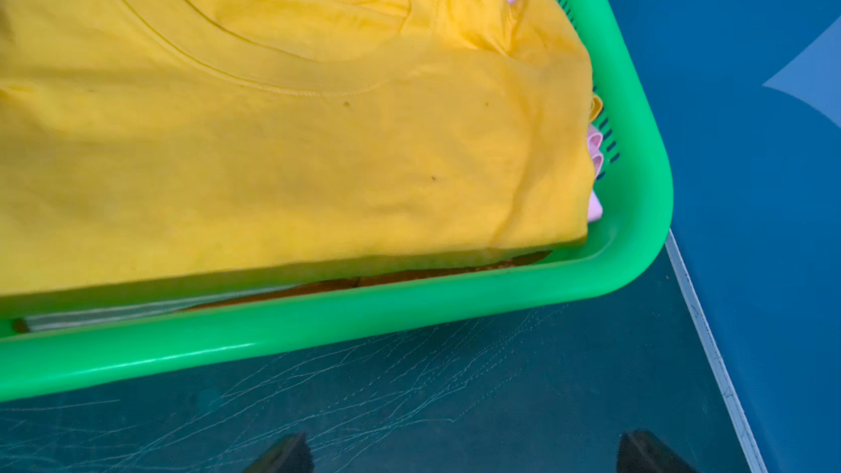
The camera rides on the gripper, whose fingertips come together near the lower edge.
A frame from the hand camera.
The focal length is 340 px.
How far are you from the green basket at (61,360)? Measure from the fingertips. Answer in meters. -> 0.123 metres
